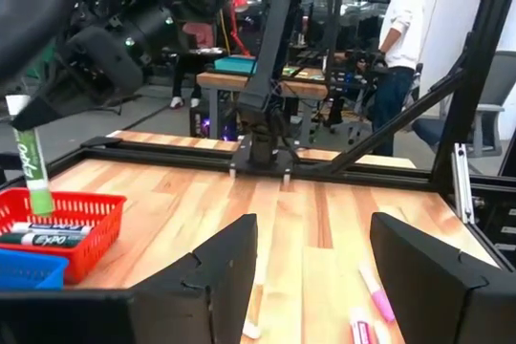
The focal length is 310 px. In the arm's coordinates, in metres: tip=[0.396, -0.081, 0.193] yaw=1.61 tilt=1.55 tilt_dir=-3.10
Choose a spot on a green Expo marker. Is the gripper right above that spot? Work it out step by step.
Green Expo marker: at (29, 142)
Going straight down, the gripper lands: below the picture
Error right in the picture ≈ -0.270 m
Error up in the picture ≈ 0.202 m
Picture right, in the arm's axes = (cos(yaw), sin(yaw)) = (cos(1.61), sin(1.61)) = (-0.039, 0.999)
Picture up, in the arm's axes = (-sin(yaw), cos(yaw)) = (-0.999, -0.039)
Move = error right * picture right + error up * picture up = -0.270 * (-0.039, 0.999) + 0.202 * (-0.999, -0.039) = (-0.191, -0.278) m
New position = tip + move = (0.396, -0.081) + (-0.191, -0.278) = (0.205, -0.359) m
Length of the move = sqrt((-0.191)^2 + (-0.278)^2) = 0.337 m
Lined up (within 0.02 m)? 0.337 >= 0.02, so no
